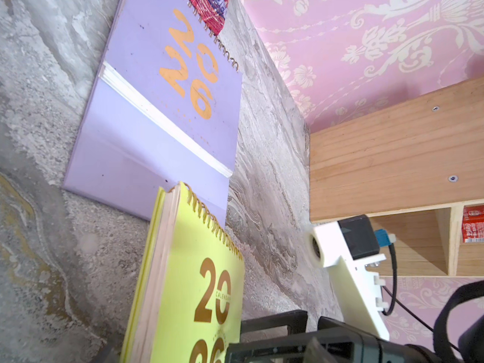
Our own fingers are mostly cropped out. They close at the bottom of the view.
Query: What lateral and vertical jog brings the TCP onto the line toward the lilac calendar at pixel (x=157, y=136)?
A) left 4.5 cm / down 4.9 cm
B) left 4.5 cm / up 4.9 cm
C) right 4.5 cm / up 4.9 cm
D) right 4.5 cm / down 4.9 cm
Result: B) left 4.5 cm / up 4.9 cm
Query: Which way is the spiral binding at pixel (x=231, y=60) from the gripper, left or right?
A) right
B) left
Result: A) right
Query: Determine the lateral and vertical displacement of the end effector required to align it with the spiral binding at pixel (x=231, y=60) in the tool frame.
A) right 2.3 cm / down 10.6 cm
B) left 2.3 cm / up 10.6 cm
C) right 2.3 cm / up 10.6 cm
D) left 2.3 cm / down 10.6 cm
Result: C) right 2.3 cm / up 10.6 cm
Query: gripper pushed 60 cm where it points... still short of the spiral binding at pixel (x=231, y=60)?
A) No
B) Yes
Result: A) No
